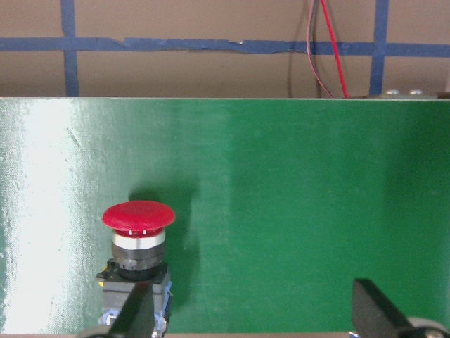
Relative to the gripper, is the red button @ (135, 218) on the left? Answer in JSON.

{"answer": true}

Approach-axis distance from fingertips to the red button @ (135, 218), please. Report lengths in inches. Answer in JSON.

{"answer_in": 0.7}

